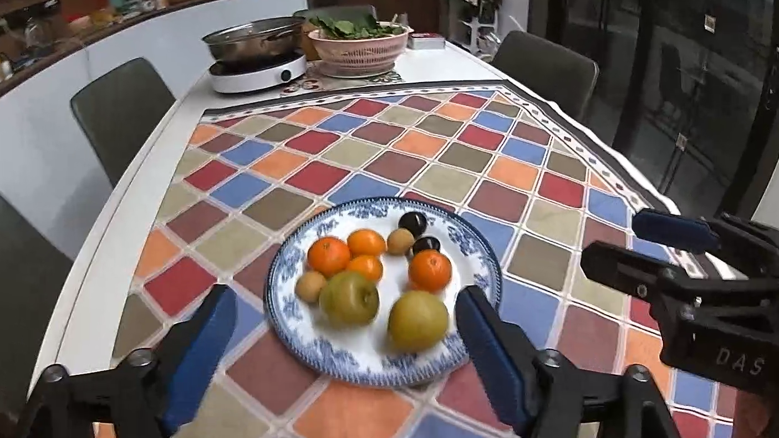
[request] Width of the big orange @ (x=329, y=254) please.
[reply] 3.7 cm
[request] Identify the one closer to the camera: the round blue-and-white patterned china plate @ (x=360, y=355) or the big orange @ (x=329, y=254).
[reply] the round blue-and-white patterned china plate
